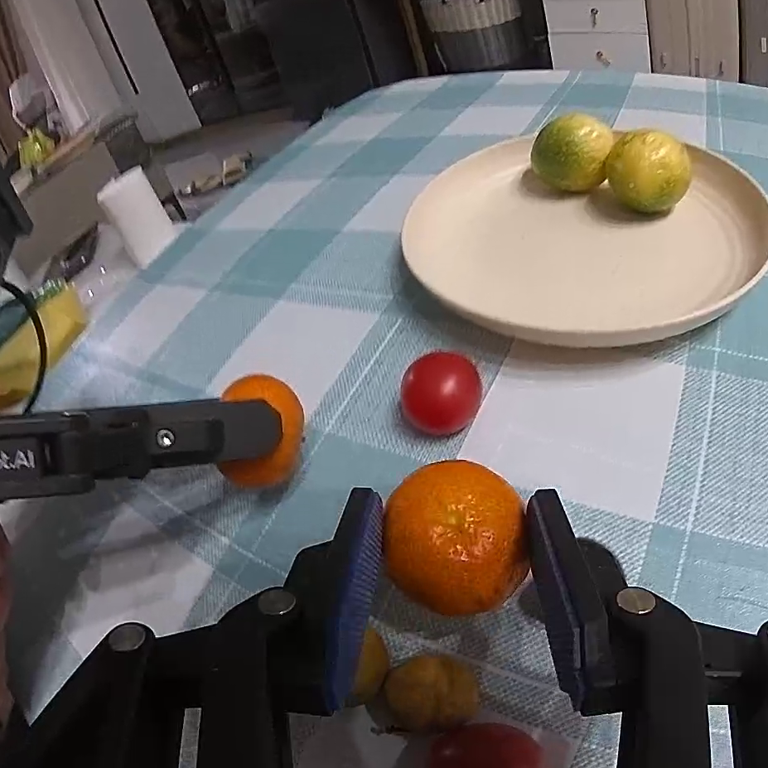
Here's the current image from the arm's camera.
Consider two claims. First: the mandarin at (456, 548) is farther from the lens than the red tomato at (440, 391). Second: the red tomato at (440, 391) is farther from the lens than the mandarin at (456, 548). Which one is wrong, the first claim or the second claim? The first claim
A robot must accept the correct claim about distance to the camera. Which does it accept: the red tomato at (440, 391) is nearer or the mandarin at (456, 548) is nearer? The mandarin is nearer
